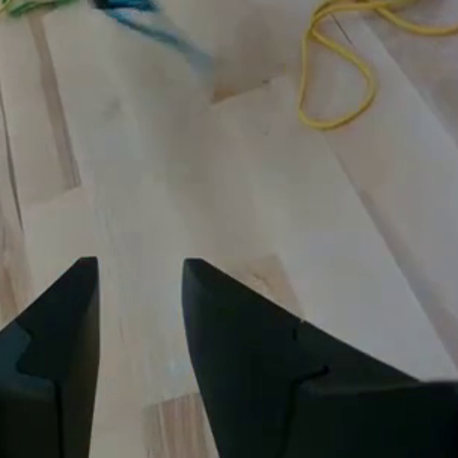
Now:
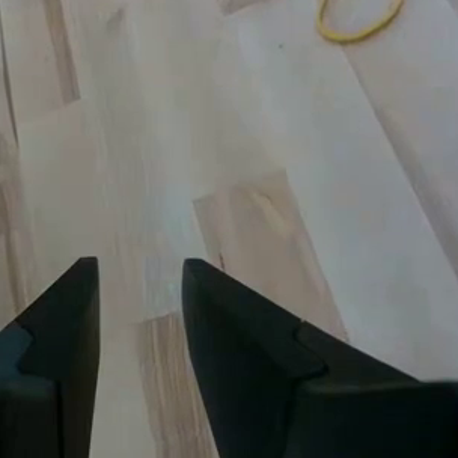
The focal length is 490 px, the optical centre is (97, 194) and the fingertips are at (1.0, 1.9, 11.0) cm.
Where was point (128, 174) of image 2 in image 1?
[129, 258]
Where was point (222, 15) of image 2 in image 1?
[210, 104]
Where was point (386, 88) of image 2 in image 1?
[366, 172]
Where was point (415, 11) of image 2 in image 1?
[386, 99]
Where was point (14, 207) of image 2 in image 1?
[21, 292]
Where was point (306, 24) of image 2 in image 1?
[288, 112]
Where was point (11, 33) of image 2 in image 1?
[14, 123]
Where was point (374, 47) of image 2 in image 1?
[352, 132]
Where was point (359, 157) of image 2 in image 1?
[347, 240]
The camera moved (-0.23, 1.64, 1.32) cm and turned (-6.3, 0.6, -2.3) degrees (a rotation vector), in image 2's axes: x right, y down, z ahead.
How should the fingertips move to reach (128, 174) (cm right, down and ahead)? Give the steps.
In image 1: (129, 258)
Lens distortion: small
Corrected for the turn = (129, 258) rotated by (6.3, -0.6, 2.3) degrees = (122, 205)
Disparity in y = 205 - 174 = 31 px
Pixels from centre = 205 - 194 = 11 px
Depth = (focal length × move down - pixels from centre × move ahead) / disparity = (490 × 1.64 - 11 × 1.32) / 31 = (803.6 - 14.52) / 31 = 789.08 / 31 = 25.5 cm
Right of the camera = (x - centre x) × depth / focal length = (128 - 97) × 25.5 / 490 = 1.6 cm
Down from the camera = (y - centre y) × depth / focal length = (174 - 194) × 25.5 / 490 = -1.0 cm
Offset = (right, down, depth) - fingertips = (1.6, -1.0, 25.5) - (1.0, 1.9, 11.0) = (0.6, -2.9, 14.5) cm
Between the fingers? no
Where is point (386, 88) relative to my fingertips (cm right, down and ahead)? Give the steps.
In image 1: (366, 172)
Lens distortion: small
Corrected for the turn = (366, 172) rotated by (6.3, -0.6, 2.3) degrees = (364, 129)
Disparity in y = 129 - 88 = 41 px
Pixels from centre = 129 - 194 = -65 px
Depth = (focal length × move down - pixels from centre × move ahead) / disparity = (490 × 1.64 - (-65) × 1.32) / 41 = (803.6 - (-85.8)) / 41 = 889.4 / 41 = 21.7 cm
Right of the camera = (x - centre x) × depth / focal length = (386 - 97) × 21.7 / 490 = 12.8 cm
Down from the camera = (y - centre y) × depth / focal length = (88 - 194) × 21.7 / 490 = -4.7 cm
Offset = (right, down, depth) - fingertips = (12.8, -4.7, 21.7) - (1.0, 1.9, 11.0) = (11.8, -6.6, 10.7) cm
Between the fingers? no
